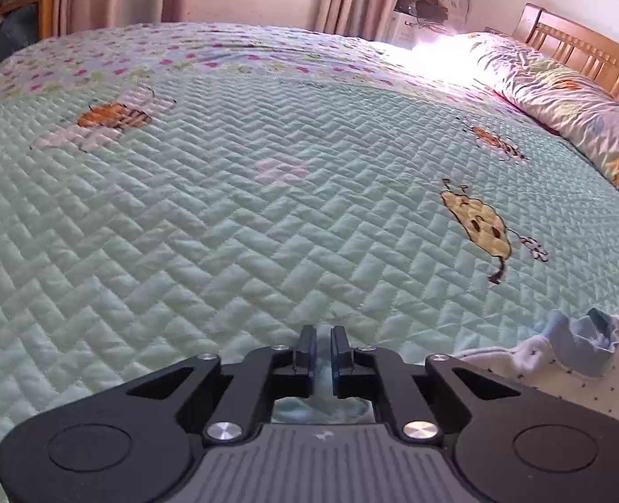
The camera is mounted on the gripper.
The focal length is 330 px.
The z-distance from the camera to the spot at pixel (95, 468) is 2 in.
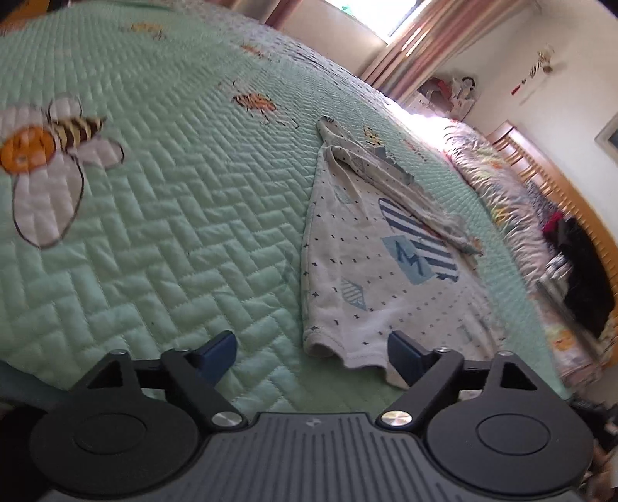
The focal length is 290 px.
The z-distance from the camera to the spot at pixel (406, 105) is 84 in.
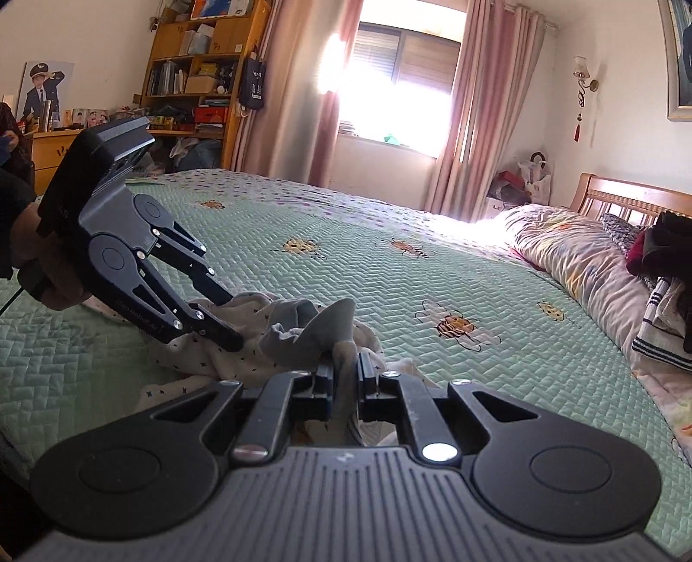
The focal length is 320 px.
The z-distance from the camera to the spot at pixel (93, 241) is 6 in.
